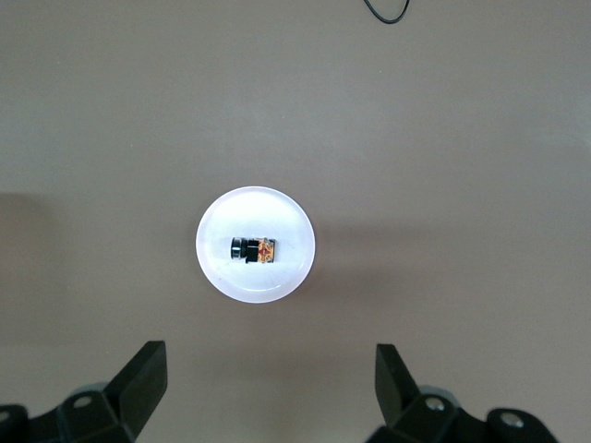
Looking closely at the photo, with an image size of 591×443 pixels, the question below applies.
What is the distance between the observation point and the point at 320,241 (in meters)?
0.563

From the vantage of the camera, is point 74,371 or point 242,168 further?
point 74,371

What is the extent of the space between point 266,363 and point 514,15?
0.653 meters

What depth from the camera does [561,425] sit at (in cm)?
59.1

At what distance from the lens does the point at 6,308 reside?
58.9 cm

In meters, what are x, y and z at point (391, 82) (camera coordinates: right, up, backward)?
(0.139, 0.209, -0.530)

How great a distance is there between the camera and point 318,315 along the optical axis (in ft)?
1.898

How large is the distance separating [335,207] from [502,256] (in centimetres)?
27.6

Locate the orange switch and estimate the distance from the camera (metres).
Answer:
(252, 247), 0.542 metres

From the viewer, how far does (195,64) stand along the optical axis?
53.2cm

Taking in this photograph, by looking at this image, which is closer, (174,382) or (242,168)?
(242,168)

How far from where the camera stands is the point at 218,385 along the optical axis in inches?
23.58

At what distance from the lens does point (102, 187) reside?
56.0cm

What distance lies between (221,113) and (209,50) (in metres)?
0.092

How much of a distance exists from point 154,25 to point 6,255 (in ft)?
1.434

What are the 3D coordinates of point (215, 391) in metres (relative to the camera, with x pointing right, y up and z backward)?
(-0.139, -0.286, -0.601)

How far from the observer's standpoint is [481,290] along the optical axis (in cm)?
56.7
